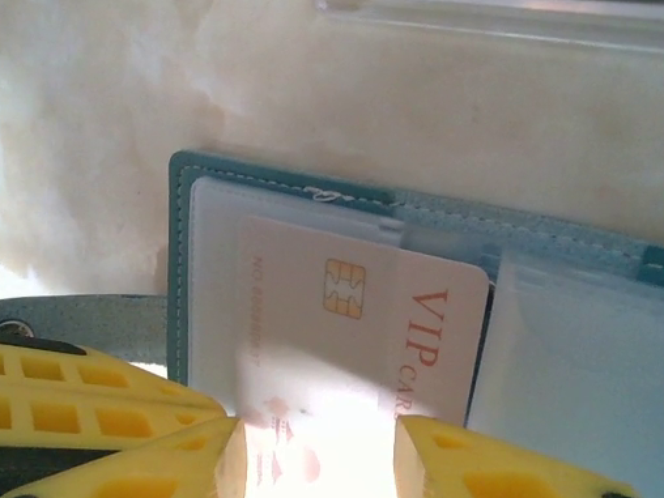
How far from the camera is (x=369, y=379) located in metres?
0.104

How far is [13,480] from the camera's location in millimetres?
70

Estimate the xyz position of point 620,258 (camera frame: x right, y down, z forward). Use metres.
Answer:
(0.047, 0.001, 0.085)

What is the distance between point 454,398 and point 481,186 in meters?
0.039

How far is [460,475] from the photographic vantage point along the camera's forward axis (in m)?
0.069

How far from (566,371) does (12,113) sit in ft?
0.553

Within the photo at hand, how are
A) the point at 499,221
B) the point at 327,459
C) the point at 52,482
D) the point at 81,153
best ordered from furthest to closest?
1. the point at 81,153
2. the point at 327,459
3. the point at 499,221
4. the point at 52,482

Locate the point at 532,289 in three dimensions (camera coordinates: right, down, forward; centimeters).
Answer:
(3.4, 0.7, 8.8)

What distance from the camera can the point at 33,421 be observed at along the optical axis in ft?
0.276

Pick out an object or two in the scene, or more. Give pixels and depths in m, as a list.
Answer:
- table (56, 84): 0.144 m

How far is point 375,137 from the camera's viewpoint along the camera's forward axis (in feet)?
0.332

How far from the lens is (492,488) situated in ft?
0.235

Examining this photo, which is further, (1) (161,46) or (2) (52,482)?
(1) (161,46)

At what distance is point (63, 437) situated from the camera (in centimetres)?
8.3

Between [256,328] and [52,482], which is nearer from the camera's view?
[52,482]

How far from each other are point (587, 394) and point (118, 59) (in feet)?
0.425

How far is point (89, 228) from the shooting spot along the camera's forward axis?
5.97 inches
